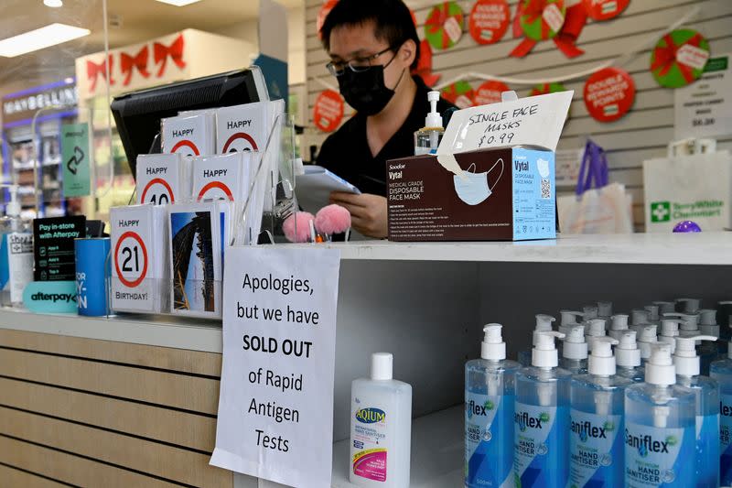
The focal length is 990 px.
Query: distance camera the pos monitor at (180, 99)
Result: 170.2cm
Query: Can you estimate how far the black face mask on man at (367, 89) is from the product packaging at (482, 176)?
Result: 108.3cm
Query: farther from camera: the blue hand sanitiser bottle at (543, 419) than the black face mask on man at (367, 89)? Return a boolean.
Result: false
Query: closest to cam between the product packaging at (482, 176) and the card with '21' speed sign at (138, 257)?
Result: the product packaging
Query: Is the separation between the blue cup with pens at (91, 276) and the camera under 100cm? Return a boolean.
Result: false
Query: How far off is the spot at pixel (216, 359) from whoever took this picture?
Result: 135.0cm
